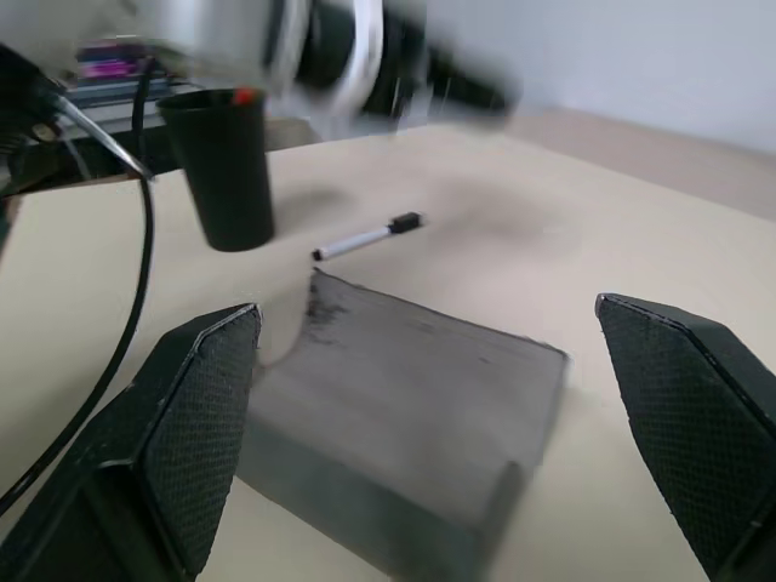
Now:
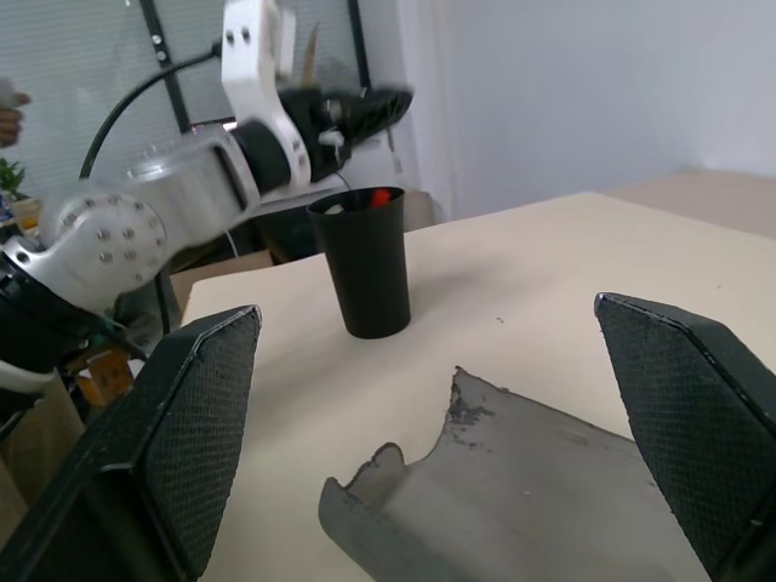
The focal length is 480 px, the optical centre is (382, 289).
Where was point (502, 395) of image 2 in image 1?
[357, 292]
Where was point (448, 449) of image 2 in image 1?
[306, 348]
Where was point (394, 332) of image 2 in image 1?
[258, 245]
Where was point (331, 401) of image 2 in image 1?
[186, 311]
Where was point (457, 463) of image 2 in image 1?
[314, 360]
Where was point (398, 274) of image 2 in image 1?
[261, 183]
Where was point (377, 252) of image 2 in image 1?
[237, 156]
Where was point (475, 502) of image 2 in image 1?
[329, 393]
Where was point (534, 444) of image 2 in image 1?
[386, 336]
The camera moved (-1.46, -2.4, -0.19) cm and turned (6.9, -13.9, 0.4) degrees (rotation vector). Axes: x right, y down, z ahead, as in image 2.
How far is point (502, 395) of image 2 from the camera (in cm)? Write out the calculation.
In image 1: (357, 292)
Lens distortion: small
Corrected for the turn = (357, 292) rotated by (-6.9, 13.9, -0.4) degrees = (475, 351)
Parallax in y = 351 - 395 = -44 px
Pixels from centre = 351 - 289 = 62 px
Depth = (focal length · move down - pixels from centre · move ahead) / parallax = (480 · (-2.4) - 62 · (-0.19)) / (-44) = (-1152 - (-11.78)) / (-44) = -1140.22 / (-44) = 25.9 cm
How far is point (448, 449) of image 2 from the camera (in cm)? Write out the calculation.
In image 1: (306, 348)
Lens distortion: small
Corrected for the turn = (306, 348) rotated by (-6.9, 13.9, -0.4) degrees = (424, 407)
Parallax in y = 407 - 449 = -42 px
Pixels from centre = 407 - 289 = 118 px
Depth = (focal length · move down - pixels from centre · move ahead) / parallax = (480 · (-2.4) - 118 · (-0.19)) / (-42) = (-1152 - (-22.42)) / (-42) = -1129.58 / (-42) = 26.9 cm
